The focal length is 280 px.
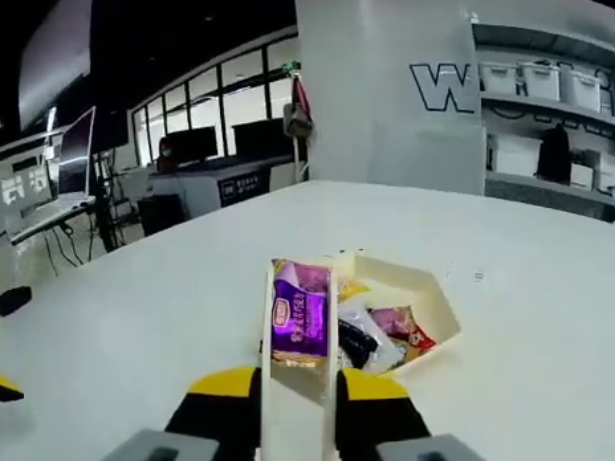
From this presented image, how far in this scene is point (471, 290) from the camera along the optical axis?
0.323 metres

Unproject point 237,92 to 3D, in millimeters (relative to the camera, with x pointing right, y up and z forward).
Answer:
(-982, 2019, 3598)

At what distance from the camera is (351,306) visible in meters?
0.256

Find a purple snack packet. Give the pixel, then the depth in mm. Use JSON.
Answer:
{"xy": [300, 315], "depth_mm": 134}

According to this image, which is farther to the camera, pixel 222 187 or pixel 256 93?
pixel 256 93

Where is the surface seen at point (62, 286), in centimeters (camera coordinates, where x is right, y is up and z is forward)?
(-48.7, -10.7, 38.9)

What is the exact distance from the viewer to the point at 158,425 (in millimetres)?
164

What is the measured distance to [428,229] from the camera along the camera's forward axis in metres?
0.546

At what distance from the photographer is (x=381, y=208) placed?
71.2 cm

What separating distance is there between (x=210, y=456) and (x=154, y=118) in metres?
6.139

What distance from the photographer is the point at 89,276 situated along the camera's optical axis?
432 millimetres

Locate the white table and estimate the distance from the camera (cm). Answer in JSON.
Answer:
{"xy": [119, 309], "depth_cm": 32.8}

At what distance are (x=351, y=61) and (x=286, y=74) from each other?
124.3 centimetres

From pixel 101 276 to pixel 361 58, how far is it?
8.079 ft

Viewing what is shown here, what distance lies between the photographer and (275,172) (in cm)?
242.4

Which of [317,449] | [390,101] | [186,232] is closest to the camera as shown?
[317,449]

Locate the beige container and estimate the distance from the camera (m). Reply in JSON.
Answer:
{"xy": [431, 315], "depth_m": 0.273}

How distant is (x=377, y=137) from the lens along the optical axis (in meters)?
1.039

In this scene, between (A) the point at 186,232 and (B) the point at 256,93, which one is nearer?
(A) the point at 186,232

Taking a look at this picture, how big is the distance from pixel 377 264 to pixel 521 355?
0.217m
